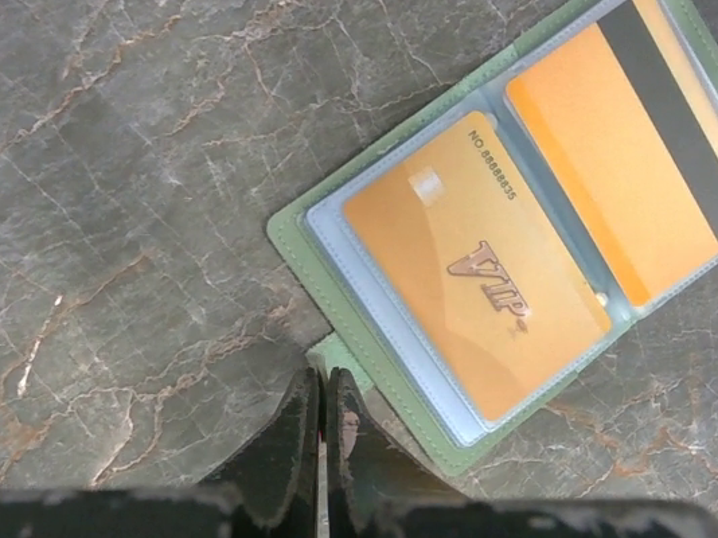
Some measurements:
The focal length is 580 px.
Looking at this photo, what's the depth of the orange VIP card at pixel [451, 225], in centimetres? That's 18.1 cm.
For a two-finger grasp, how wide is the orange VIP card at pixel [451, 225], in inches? 2.1 in or so.
